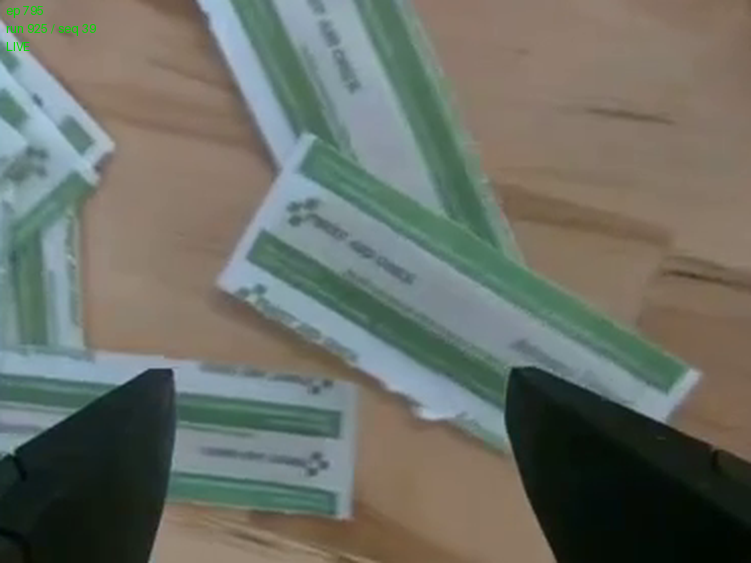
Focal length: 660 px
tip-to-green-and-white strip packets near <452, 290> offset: Right 2.2 cm; up 0.8 cm; forward 2.5 cm
